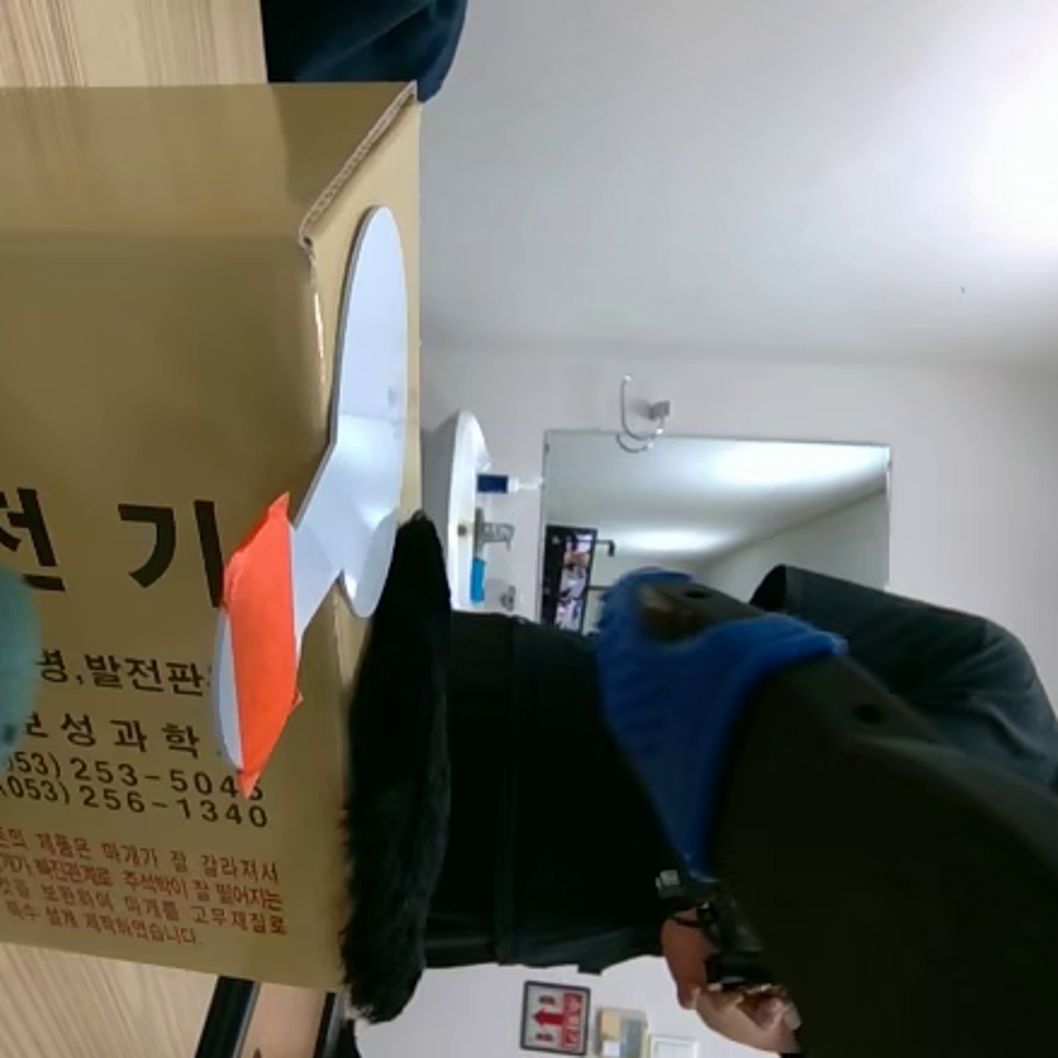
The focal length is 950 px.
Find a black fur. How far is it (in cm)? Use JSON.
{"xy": [401, 777], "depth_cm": 17.1}
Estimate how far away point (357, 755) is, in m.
0.168
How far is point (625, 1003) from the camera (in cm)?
233.3
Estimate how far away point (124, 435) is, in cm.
13.3
